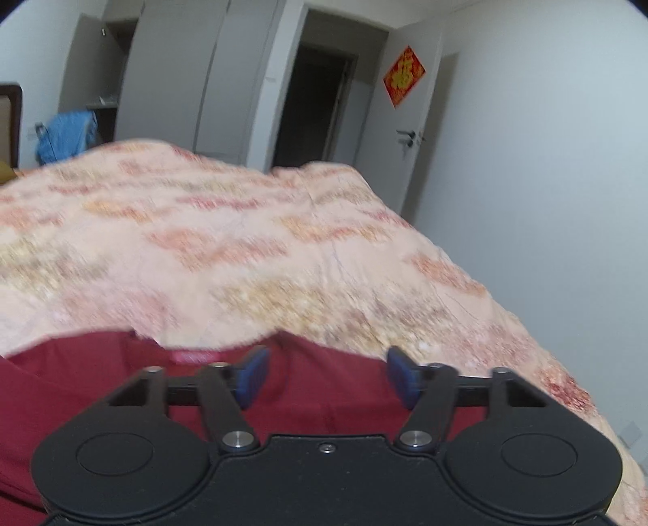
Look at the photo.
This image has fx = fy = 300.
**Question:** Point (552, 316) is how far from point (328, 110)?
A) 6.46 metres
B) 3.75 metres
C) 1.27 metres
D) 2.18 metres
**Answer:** B

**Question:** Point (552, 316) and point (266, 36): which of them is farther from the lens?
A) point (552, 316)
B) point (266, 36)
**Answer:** B

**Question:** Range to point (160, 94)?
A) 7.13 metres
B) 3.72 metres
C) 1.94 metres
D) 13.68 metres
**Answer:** C

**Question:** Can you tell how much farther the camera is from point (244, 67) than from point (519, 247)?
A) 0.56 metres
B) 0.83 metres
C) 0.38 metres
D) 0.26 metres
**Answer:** A

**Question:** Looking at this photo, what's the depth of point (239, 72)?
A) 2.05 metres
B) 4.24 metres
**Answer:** A

